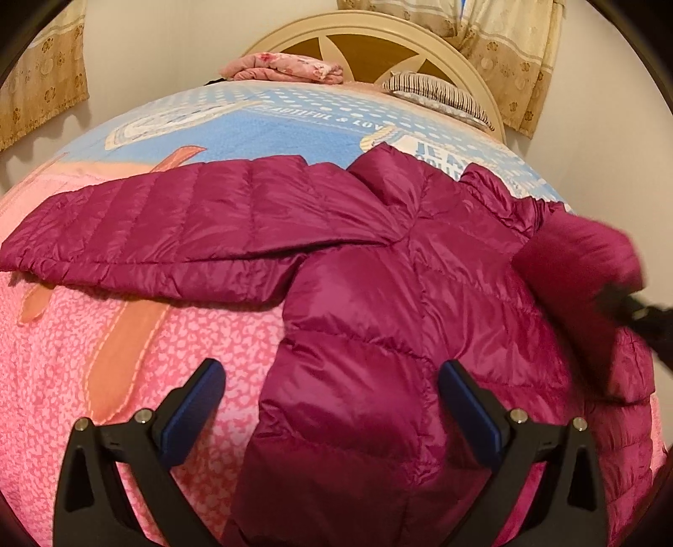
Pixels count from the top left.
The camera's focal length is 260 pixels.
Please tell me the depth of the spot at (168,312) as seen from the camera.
About 11.8 centimetres.
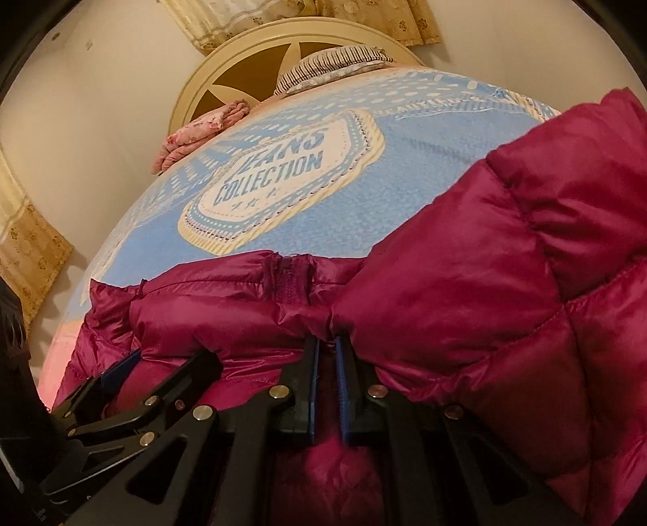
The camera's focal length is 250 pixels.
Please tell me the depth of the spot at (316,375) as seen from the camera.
About 8.6 centimetres.
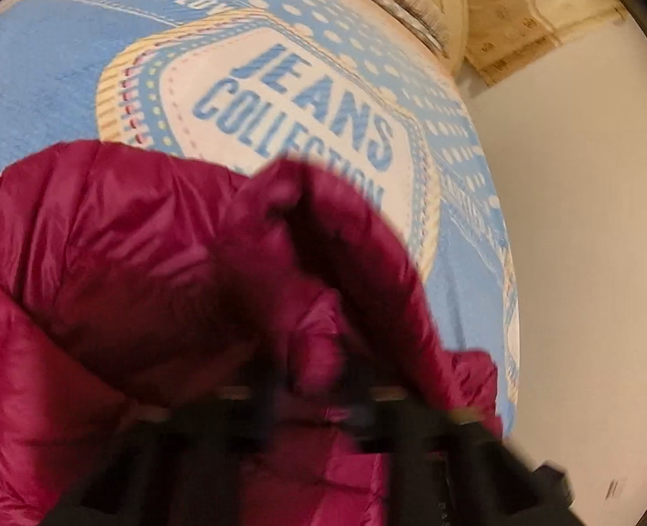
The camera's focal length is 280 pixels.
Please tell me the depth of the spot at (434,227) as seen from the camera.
About 27.6 centimetres.
